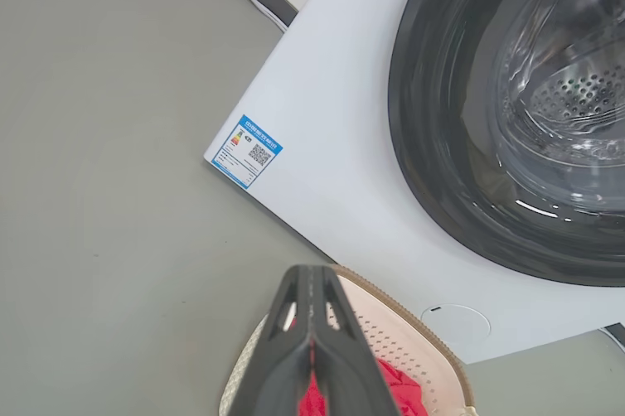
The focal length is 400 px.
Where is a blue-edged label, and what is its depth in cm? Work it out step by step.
Position in the image: (249, 148)
Endpoints: (227, 138), (265, 168)
Size in pixels = sqrt((265 - 227)^2 + (168 - 138)^2) = 48 px
Physical size ≈ 6.5 cm
Distance from the camera = focal length * physical size / size in pixels = 400 * 6.5 / 48 = 54.2 cm
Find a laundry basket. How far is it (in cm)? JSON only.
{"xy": [404, 343], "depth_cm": 54.4}
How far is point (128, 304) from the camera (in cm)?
44.9
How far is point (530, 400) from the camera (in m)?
0.778
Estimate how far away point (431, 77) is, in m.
0.402
